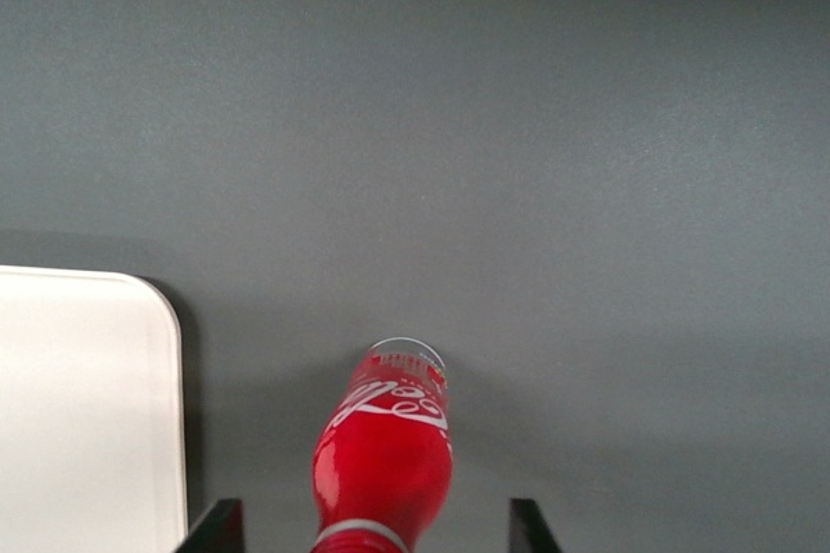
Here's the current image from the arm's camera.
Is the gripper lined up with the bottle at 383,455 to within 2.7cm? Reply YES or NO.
YES
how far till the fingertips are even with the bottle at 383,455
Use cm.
~1.1cm
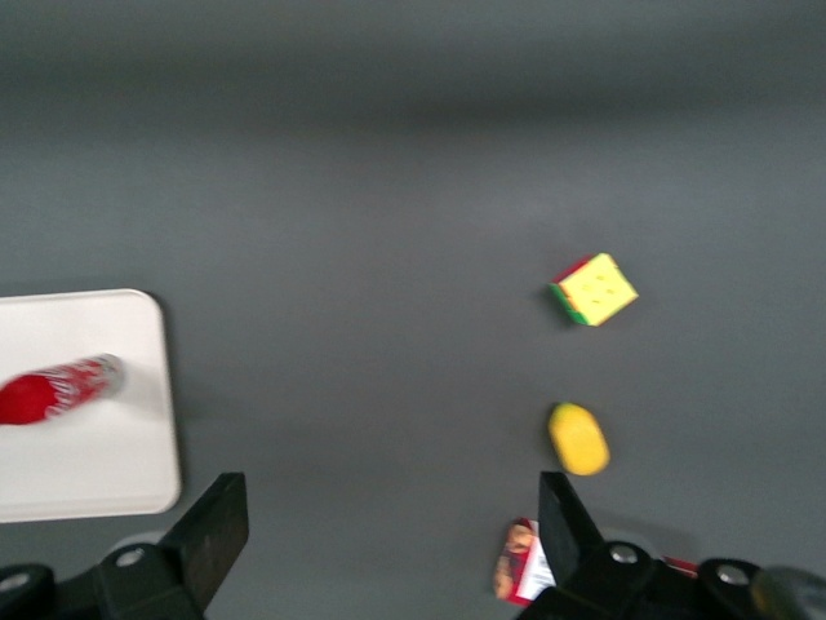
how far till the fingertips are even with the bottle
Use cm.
~28.2cm
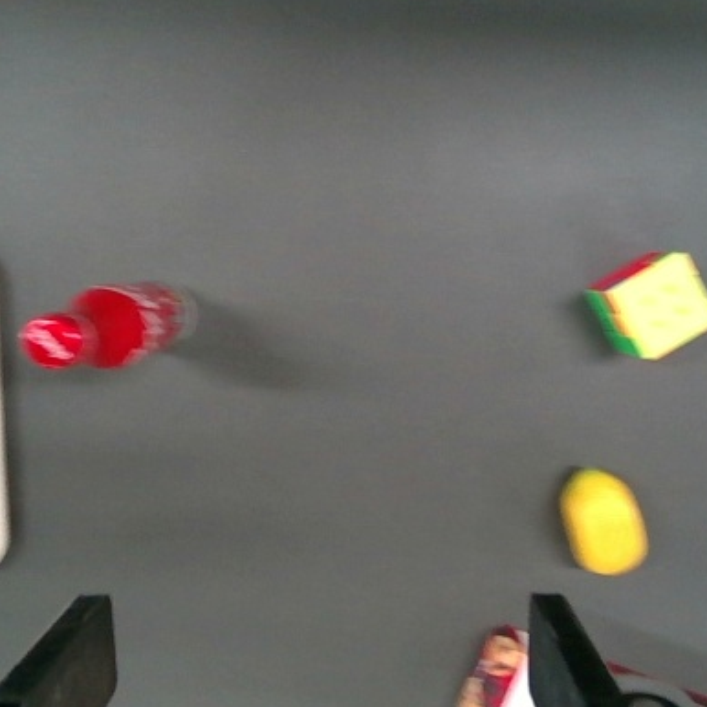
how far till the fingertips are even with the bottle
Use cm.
~23.0cm
